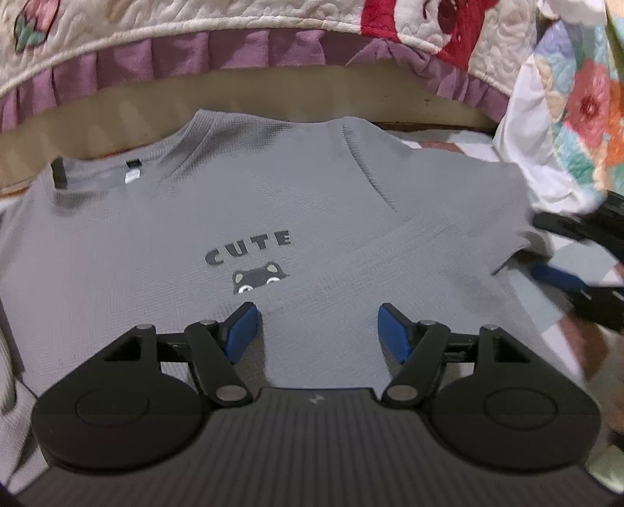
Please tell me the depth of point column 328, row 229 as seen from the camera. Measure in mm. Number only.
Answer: 228
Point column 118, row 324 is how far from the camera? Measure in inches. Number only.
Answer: 6.0
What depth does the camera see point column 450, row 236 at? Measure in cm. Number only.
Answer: 20.3
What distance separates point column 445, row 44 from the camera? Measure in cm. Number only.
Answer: 24.2
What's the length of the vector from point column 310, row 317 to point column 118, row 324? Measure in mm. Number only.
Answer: 128
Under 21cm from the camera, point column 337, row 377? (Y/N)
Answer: Y
